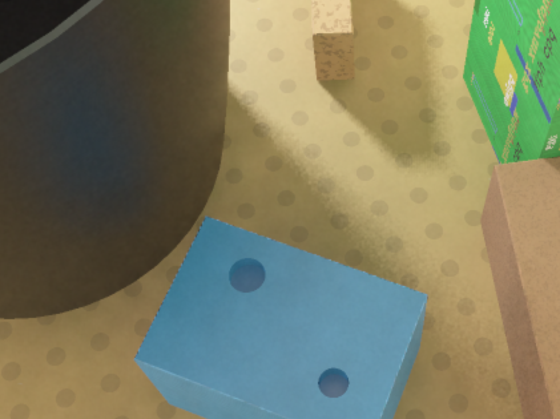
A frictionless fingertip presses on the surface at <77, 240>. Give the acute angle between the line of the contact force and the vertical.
81 degrees
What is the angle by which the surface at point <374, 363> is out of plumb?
90 degrees
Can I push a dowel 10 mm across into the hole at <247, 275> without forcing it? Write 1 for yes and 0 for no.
1
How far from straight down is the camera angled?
26 degrees
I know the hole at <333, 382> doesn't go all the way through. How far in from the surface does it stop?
9 mm
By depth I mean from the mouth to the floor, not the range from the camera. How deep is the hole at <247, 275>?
7 mm
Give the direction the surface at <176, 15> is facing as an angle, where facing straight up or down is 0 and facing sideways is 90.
84 degrees
